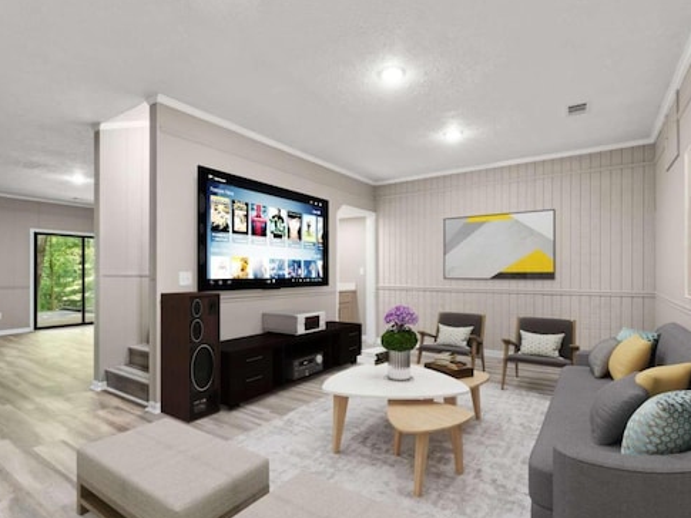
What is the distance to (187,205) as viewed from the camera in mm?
3719

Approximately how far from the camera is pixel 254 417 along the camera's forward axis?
3.41 m

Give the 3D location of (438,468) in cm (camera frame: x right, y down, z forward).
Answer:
(58, 132, 252)

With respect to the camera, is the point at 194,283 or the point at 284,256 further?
the point at 284,256

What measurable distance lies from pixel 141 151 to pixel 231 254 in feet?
5.01

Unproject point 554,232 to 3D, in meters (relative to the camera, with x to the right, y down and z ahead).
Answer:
(2.74, -0.34, 5.31)

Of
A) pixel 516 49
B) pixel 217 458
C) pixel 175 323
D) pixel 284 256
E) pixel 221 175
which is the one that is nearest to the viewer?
pixel 217 458

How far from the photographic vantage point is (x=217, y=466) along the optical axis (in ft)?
5.80

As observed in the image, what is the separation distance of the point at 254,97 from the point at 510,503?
349 centimetres

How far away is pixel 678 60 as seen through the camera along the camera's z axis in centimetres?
294

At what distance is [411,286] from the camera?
6450mm

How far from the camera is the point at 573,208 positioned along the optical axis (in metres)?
5.20

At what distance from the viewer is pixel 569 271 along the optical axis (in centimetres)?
524

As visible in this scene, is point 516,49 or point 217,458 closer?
point 217,458

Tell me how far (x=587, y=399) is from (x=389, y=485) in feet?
4.61

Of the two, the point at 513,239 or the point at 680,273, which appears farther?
the point at 513,239

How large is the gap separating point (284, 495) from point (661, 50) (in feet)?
11.8

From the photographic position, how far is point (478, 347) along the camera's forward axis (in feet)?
15.7

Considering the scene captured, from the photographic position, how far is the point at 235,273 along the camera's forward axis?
4141 mm

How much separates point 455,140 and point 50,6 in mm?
3833

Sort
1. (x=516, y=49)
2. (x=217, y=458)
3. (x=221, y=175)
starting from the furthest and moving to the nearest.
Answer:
1. (x=221, y=175)
2. (x=516, y=49)
3. (x=217, y=458)

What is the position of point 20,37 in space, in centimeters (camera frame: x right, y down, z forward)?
(-212, -144, 257)

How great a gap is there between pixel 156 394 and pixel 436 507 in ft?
8.42
